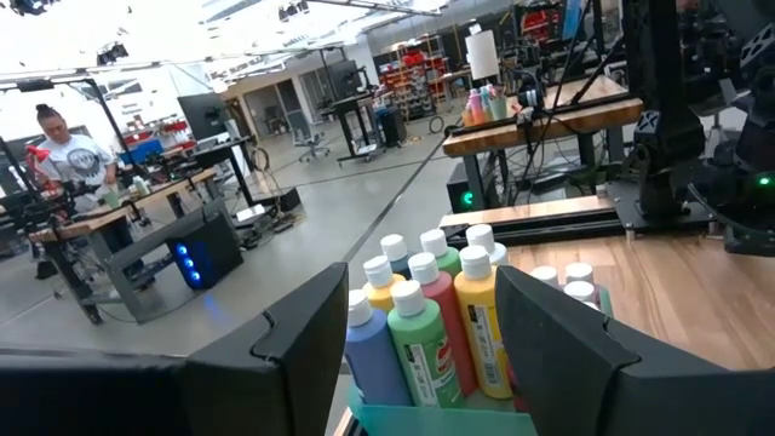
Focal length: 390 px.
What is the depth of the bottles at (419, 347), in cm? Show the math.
Real size ≈ 4.7 cm
Opposite edges: (397, 354), (447, 340)
Size in pixels = √((447 - 397)² + (354 - 340)²) = 52 px
Distance from the camera = focal length · real size / size in pixels = 390 · 4.7 / 52 = 35.2 cm
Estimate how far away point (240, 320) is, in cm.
247.9
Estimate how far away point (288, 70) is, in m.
5.62
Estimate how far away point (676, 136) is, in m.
0.54
